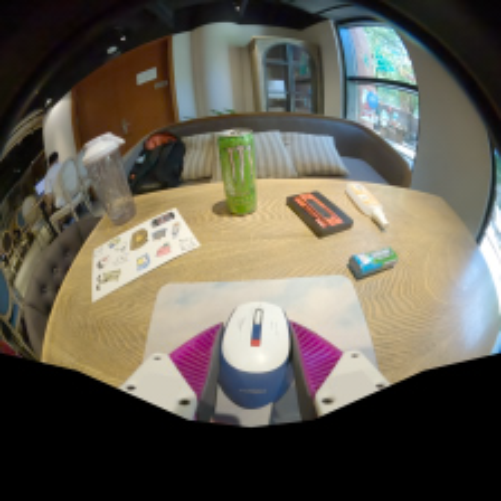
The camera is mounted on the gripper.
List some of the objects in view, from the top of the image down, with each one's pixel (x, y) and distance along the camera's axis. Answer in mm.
green drink can: [235, 150]; 275 mm
grey sofa: [363, 153]; 1120 mm
striped cushion: [200, 153]; 1104 mm
striped cushion: [312, 155]; 999 mm
clear plastic pitcher: [101, 157]; 264 mm
striped cushion: [273, 162]; 1002 mm
black backpack: [159, 164]; 1018 mm
white glue bottle: [356, 193]; 378 mm
black and red cassette tape: [316, 211]; 336 mm
white sticker sheet: [164, 238]; 330 mm
grey mouse pad: [327, 305]; 218 mm

